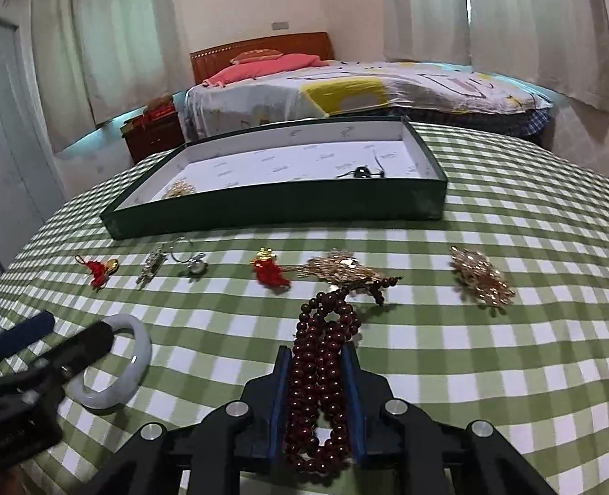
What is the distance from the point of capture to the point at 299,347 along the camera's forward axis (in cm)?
11.7

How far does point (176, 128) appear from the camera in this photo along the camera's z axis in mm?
1903

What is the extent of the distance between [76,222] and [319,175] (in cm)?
40.4

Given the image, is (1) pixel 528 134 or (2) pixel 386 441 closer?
(2) pixel 386 441

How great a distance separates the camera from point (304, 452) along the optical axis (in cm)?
8.5

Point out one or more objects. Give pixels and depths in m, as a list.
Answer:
- tray [277, 207]: 0.217 m
- worktop [532, 361]: 0.101 m

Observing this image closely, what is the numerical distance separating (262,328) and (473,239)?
0.157 m

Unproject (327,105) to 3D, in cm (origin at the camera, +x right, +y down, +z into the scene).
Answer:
(4.7, -31.6, 57.3)

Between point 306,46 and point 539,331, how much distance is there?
3.001 meters

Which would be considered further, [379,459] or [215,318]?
[215,318]

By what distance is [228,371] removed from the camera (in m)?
0.129

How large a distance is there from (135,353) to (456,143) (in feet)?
1.388

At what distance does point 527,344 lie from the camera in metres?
0.109

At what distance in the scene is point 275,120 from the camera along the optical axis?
2.275 ft

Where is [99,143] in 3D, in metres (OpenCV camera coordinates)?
(-1.763, -0.969, 1.886)

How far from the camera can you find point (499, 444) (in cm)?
4.6

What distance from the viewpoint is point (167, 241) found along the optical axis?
0.239 meters

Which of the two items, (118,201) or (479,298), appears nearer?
(479,298)
